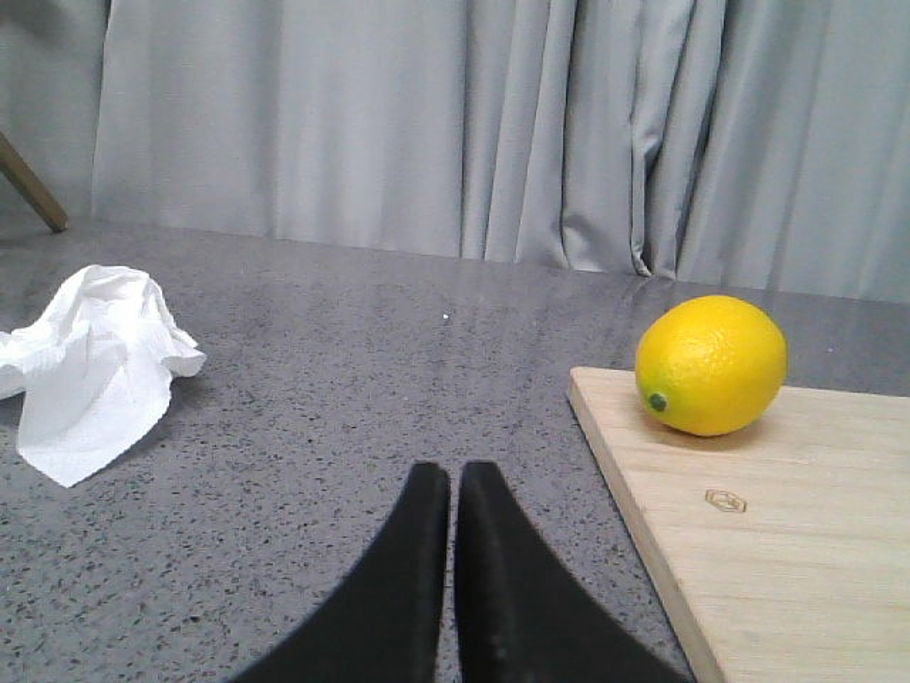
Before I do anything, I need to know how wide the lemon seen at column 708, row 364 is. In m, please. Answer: Looks like 0.071 m.
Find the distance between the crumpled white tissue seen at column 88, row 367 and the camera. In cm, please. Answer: Somewhere near 34.2 cm.
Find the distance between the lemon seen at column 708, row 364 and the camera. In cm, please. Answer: Approximately 32.7 cm.
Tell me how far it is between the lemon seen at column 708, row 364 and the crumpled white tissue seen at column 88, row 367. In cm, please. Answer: roughly 29.5 cm
